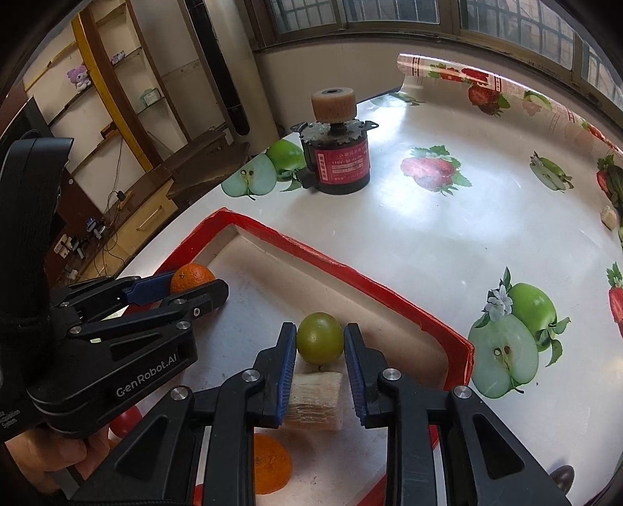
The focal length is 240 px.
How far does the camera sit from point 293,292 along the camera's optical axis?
15.8 cm

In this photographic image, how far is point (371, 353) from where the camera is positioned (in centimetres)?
9.1

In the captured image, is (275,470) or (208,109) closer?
(275,470)

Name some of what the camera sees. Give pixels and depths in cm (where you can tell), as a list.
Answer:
- small green round fruit (320,339): 10.7 cm
- red fruit (125,422)

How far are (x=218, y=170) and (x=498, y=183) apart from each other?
95.0 cm

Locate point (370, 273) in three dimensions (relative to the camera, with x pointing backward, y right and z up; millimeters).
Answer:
(-160, 36, -4)

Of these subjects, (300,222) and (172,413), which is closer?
(172,413)

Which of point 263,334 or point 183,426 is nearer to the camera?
point 183,426

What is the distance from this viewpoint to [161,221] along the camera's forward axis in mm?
1361

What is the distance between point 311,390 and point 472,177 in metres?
0.24

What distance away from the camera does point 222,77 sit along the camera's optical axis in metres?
1.12

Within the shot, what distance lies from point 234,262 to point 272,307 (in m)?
0.06

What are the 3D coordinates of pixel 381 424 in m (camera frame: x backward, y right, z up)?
(-0.065, 0.021, -0.052)

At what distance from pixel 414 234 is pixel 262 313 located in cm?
12.4

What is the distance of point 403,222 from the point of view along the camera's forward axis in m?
0.18

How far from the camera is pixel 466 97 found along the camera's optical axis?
0.26 meters

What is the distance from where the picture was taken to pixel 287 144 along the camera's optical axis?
0.758 ft

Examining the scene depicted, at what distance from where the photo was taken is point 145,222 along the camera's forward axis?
4.185 feet
